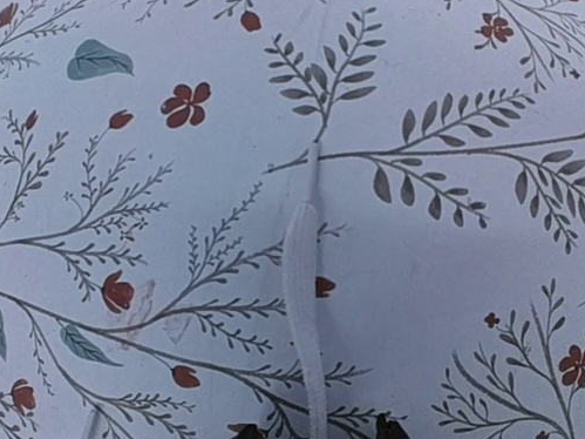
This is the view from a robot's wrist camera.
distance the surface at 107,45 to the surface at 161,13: 23mm.
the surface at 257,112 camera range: 116mm.
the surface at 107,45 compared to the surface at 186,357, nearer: The surface at 186,357.
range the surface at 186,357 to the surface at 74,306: 40mm.
